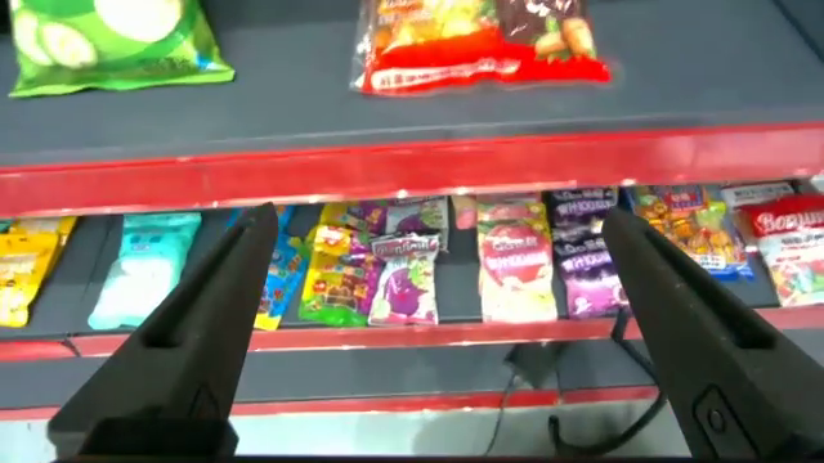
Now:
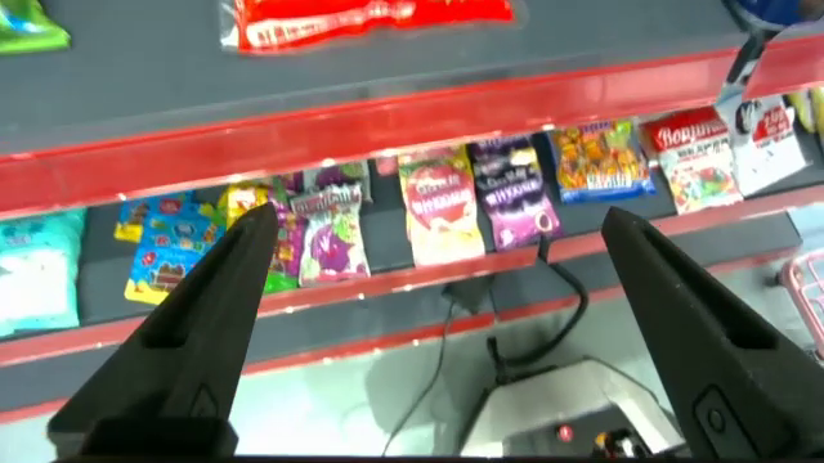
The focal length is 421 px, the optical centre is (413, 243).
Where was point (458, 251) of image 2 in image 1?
[529, 312]
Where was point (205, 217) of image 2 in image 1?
[293, 248]
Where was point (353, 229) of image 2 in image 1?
[427, 276]
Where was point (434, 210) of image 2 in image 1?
[508, 268]
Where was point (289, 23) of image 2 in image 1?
[408, 72]
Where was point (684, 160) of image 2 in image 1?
[790, 248]
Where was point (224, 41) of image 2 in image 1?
[352, 84]
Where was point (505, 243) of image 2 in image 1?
[579, 311]
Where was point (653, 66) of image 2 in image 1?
[755, 130]
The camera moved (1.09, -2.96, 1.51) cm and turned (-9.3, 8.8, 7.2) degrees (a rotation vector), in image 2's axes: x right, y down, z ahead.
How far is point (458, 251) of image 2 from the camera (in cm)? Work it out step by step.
Match in image 1: (529, 312)
Lens distortion: small
Without the rotation = (529, 312) rotated by (9.3, -8.8, -7.2) degrees = (464, 232)
Disparity in y = 232 − 251 = -19 px
Pixels from centre = 232 − 243 = -11 px
Depth = (focal length × move down − pixels from centre × move ahead) / disparity = (421 × (-2.96) − (-11) × 1.51) / (-19) = (-1246.16 − (-16.61)) / (-19) = -1229.55 / (-19) = 64.7 cm
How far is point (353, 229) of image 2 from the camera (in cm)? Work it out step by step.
Match in image 1: (427, 276)
Lens distortion: small
Without the rotation = (427, 276) rotated by (9.3, -8.8, -7.2) degrees = (362, 210)
Disparity in y = 210 − 229 = -19 px
Pixels from centre = 210 − 243 = -33 px
Depth = (focal length × move down − pixels from centre × move ahead) / disparity = (421 × (-2.96) − (-33) × 1.51) / (-19) = (-1246.16 − (-49.83)) / (-19) = -1196.33 / (-19) = 63.0 cm
